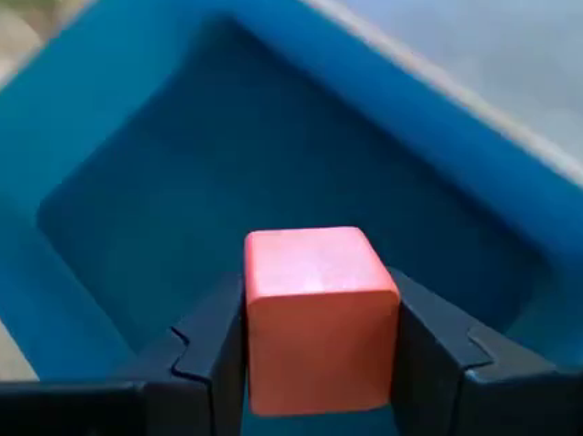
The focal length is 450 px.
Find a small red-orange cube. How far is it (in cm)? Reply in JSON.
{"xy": [318, 314], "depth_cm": 8.4}
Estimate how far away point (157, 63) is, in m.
0.267
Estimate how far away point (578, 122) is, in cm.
22.1
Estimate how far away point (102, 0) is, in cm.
21.7
